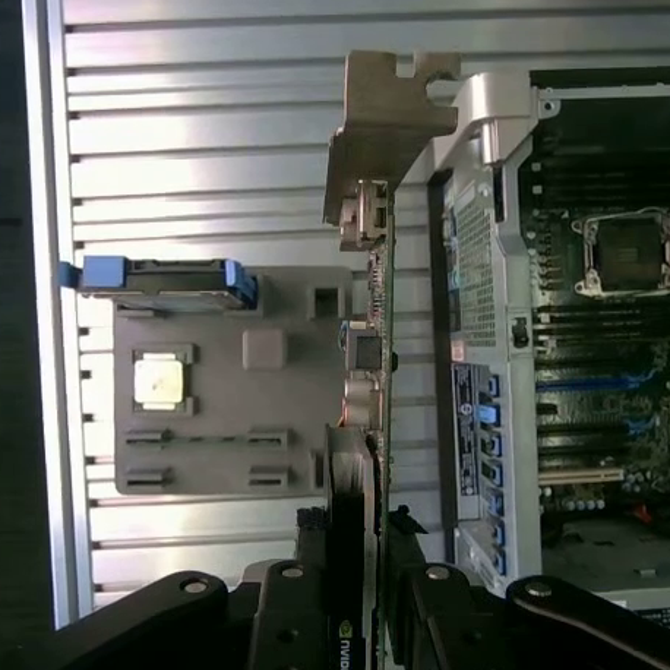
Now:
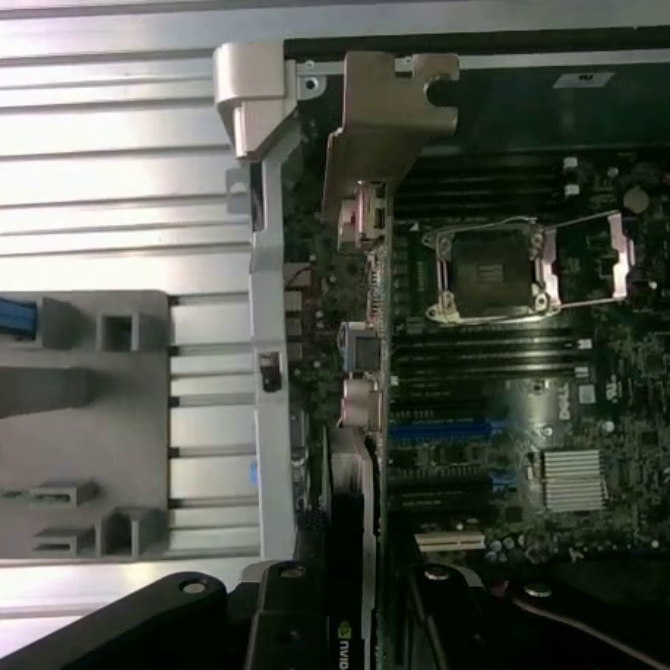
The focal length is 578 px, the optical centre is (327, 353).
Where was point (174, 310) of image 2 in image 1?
[355, 284]
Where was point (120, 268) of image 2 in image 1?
[310, 247]
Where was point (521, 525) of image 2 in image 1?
[649, 463]
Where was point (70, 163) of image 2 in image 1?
[264, 155]
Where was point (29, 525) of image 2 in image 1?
[244, 465]
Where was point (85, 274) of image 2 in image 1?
[279, 252]
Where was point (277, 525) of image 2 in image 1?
[524, 450]
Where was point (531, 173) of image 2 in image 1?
[663, 169]
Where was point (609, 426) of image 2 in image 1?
out of view
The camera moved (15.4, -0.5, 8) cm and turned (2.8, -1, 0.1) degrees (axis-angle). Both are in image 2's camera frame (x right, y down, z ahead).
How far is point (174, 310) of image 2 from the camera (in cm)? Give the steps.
In image 1: (355, 284)
Lens distortion: small
With the camera's turn undone = (355, 284) rotated by (-2.8, 1, -0.1) degrees = (365, 312)
Parallax in x = 365 - 174 = 191 px
Pixels from centre = 365 - 327 = 38 px
Depth = (focal length · move right - pixels from centre · move ahead) / parallax = (578 · 15.4 - 38 · 8) / 191 = (8901.2 - 304) / 191 = 8597.2 / 191 = 45.0 cm
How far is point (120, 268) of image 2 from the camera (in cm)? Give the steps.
In image 1: (310, 247)
Lens distortion: small
With the camera's turn undone = (310, 247) rotated by (-2.8, 1, -0.1) degrees = (320, 276)
Parallax in x = 320 - 120 = 200 px
Pixels from centre = 320 - 327 = -7 px
Depth = (focal length · move right - pixels from centre · move ahead) / parallax = (578 · 15.4 - (-7) · 8) / 200 = (8901.2 - (-56)) / 200 = 8957.2 / 200 = 44.8 cm
